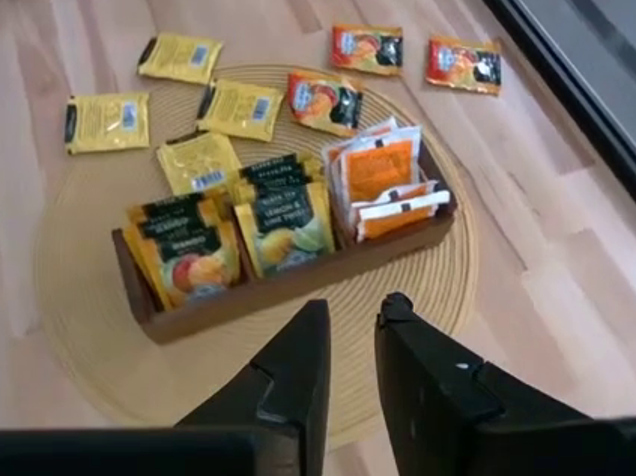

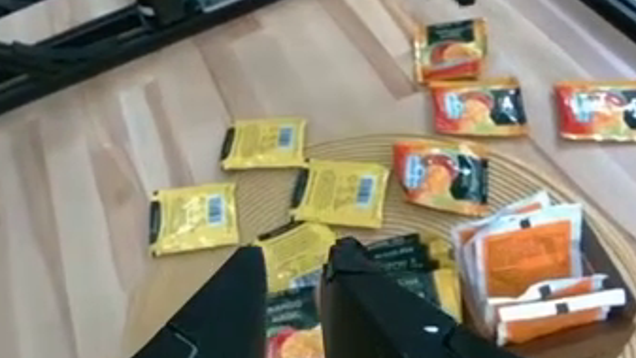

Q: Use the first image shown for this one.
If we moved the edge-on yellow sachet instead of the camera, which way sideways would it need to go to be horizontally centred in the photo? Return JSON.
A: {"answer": "right"}
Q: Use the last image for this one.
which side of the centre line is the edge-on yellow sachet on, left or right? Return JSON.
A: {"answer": "left"}
